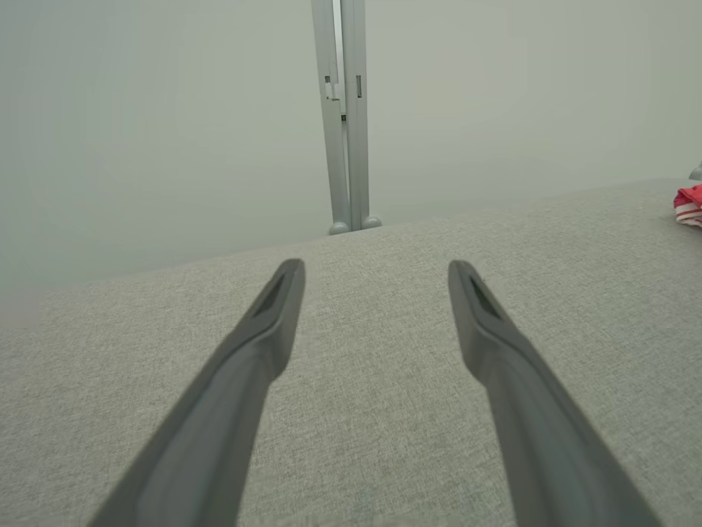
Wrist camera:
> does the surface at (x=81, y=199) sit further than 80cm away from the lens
nope
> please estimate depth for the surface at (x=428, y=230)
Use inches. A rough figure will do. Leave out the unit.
15
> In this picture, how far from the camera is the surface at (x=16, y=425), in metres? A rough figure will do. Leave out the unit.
0.21
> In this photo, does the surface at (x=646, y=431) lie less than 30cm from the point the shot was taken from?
yep
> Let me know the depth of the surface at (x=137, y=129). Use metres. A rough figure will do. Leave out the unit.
0.54
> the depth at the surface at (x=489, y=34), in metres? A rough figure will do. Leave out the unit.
0.59
